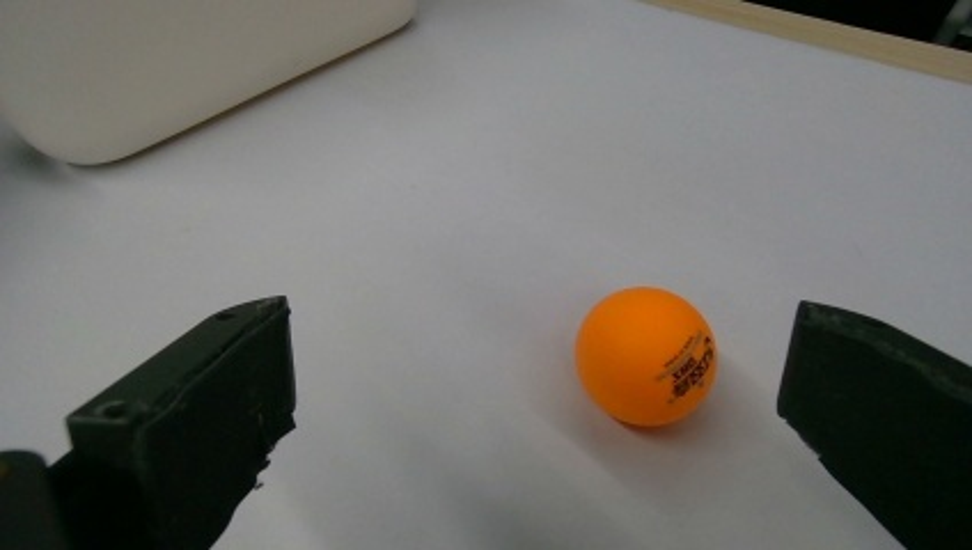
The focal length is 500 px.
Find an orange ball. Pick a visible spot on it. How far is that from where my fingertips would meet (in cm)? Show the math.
Where the fingertips would meet: pixel (524, 303), depth ~ 11.2 cm
Orange ball: pixel (647, 356), depth ~ 13.2 cm
Forward = object depth - fingertip depth = 13.2 - 11.2 = 2.0 cm
Right of the fingertips ~ 3.4 cm
Down from the fingertips ~ 1.5 cm
Total distance = sqrt(forward**2 + right**2 + down**2) = sqrt(2.0**2 + 3.4**2 + 1.5**2) = 4.2 cm
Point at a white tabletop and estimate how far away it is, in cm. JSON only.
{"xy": [482, 195], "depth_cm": 22.6}
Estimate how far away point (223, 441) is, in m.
0.06
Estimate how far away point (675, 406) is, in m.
0.13
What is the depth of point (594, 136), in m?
0.25
